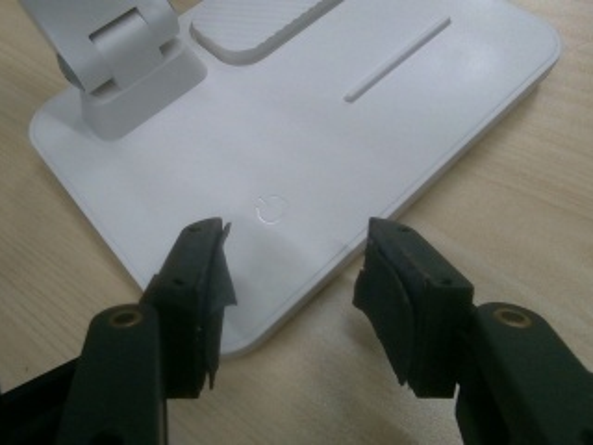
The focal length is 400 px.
what is distance of point (x=28, y=147) to the camera
A rough figure will do. Spell it out. -> Sixteen centimetres
what depth is point (x=529, y=227) at
A rough figure will do. Spell it out. -> Thirteen centimetres
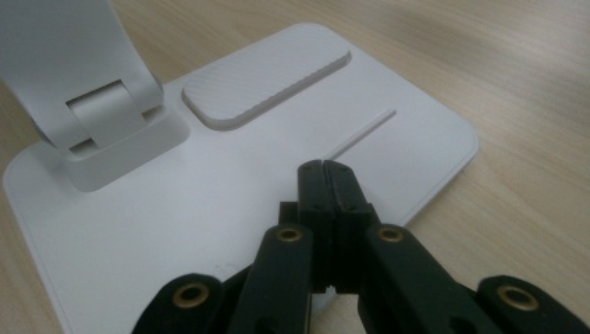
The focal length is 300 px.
what is distance of point (x=195, y=244) to the camera
A rough figure will do. Spell it out. -> Ten centimetres
what depth is point (x=112, y=134) at
A rough figure will do. Spell it out. -> Eleven centimetres
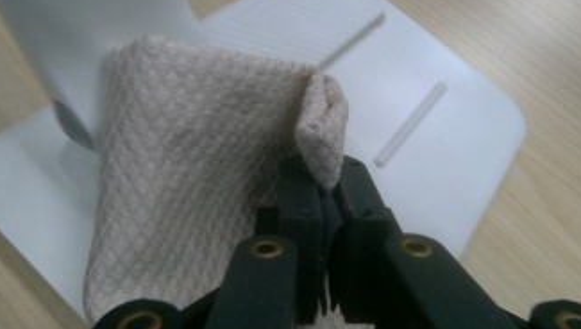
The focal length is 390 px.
what is distance of point (x=422, y=101) to the camera
A rough figure will do. Spell it out. -> Fifteen centimetres
what depth is point (x=431, y=40) at
A rough figure will do. Spell it out. -> Seventeen centimetres
